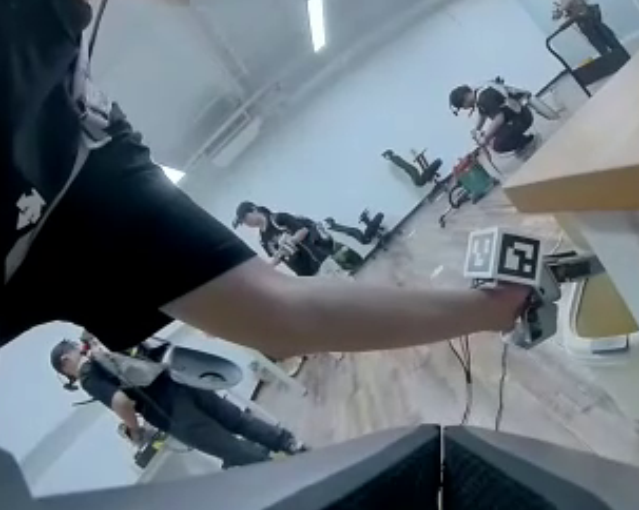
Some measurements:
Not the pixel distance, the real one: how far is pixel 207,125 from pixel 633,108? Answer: Estimated: 5.71 meters.
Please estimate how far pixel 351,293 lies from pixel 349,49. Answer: Approximately 5.57 meters.
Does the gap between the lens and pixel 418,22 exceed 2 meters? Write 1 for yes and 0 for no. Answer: 1
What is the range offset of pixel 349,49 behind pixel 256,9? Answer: Around 1.01 meters, I think.
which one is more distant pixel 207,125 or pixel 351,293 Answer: I think pixel 207,125.
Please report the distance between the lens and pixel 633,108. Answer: It's roughly 0.11 meters from the lens.
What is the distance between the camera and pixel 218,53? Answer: It's 3.90 meters away.
